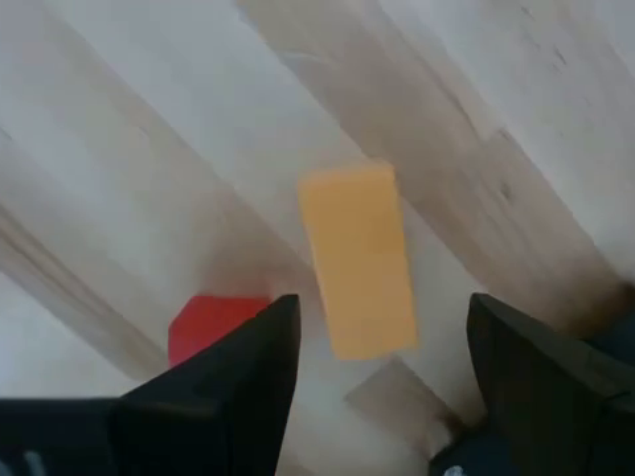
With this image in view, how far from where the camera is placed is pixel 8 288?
0.564 feet

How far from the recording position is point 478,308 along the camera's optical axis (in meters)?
0.10

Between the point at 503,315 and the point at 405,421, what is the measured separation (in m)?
0.12

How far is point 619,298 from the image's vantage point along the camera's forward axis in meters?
0.17

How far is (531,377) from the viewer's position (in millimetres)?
74

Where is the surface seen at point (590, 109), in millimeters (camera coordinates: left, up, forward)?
(-100, 47, 150)

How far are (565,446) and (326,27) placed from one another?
0.14 metres

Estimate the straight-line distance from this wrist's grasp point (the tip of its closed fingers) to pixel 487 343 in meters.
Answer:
0.03

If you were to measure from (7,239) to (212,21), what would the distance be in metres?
0.11

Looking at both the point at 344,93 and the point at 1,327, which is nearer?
the point at 344,93

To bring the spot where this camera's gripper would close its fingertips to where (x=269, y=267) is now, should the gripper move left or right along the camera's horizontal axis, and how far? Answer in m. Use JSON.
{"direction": "left", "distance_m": 0.036}

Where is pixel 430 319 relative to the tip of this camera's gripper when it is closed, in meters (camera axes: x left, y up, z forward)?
(-0.029, -0.014, 0.064)

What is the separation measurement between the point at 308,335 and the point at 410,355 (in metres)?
0.04

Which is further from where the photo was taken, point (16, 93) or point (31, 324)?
point (31, 324)

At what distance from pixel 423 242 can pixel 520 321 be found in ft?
0.27

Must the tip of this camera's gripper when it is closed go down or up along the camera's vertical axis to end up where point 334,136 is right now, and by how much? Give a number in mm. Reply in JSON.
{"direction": "up", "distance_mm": 56}

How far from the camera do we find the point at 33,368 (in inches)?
7.13

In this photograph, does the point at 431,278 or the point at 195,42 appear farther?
the point at 431,278

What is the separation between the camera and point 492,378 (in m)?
0.09

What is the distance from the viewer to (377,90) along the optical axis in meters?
0.15

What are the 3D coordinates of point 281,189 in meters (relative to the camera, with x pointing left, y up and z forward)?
(0.013, 0.018, 0.160)

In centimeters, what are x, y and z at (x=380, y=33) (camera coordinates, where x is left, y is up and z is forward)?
(-2.2, 7.0, 14.5)

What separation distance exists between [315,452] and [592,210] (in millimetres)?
155

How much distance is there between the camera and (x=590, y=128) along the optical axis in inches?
5.97

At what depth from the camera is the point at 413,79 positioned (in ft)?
0.49
